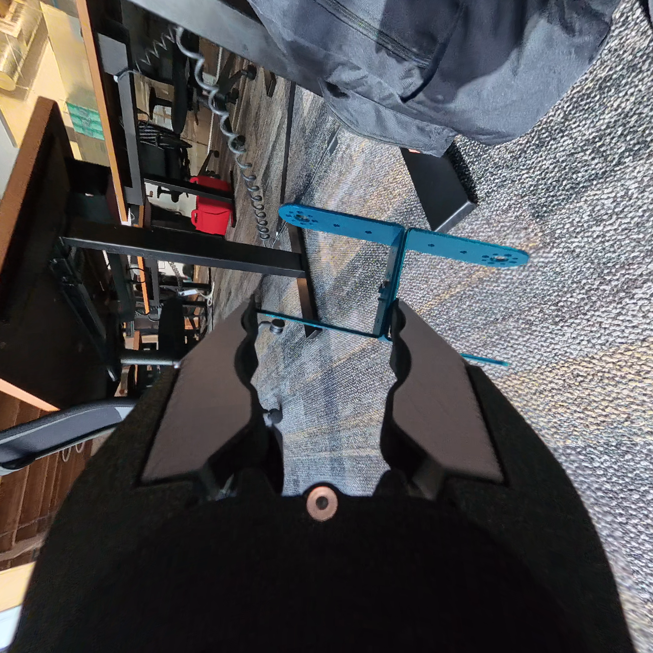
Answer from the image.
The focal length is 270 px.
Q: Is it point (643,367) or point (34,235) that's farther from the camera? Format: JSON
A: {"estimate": "point (34,235)"}
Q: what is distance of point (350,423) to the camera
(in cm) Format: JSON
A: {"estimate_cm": 74.0}
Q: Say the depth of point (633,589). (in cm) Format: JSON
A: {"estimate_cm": 28.4}
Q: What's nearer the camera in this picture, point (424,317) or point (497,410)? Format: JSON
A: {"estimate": "point (497,410)"}
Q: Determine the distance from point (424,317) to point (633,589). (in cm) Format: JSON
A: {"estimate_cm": 40.1}
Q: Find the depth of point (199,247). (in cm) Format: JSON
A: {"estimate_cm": 83.5}
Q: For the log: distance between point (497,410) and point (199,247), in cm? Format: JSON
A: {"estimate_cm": 91.4}
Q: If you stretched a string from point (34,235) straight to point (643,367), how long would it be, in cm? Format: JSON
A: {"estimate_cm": 107.4}
